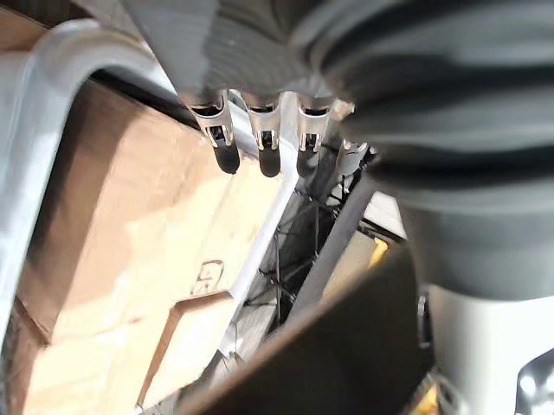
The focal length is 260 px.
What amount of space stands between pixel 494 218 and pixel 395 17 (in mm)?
39

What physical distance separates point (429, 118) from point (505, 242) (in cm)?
2.7

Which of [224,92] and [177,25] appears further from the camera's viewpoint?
[224,92]

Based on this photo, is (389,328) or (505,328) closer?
(505,328)

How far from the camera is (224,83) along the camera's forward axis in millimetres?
85

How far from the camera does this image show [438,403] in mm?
73

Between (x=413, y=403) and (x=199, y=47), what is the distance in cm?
13.9

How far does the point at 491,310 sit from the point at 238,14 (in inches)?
3.23

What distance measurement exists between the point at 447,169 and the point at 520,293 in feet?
0.092

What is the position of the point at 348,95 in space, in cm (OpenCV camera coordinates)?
(1.5, -2.9, 6.2)

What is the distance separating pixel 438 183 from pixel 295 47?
0.141 feet

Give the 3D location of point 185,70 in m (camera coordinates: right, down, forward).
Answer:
(-0.031, -0.046, 0.080)

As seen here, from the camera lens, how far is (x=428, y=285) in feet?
0.208

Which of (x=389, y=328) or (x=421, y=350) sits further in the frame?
(x=389, y=328)

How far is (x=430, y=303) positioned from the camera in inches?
2.55

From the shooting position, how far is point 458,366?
6.4 cm

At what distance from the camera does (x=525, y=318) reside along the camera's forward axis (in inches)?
2.07

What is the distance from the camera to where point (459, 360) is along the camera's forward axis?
6.3cm

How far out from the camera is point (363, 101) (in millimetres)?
59

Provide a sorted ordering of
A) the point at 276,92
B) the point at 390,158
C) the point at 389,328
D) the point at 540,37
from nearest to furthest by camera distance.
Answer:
the point at 540,37 → the point at 390,158 → the point at 276,92 → the point at 389,328

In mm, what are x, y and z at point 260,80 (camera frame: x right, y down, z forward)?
(-8, -42, 80)

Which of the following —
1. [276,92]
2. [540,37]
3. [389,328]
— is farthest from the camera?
[389,328]

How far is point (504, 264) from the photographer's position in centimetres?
5.0
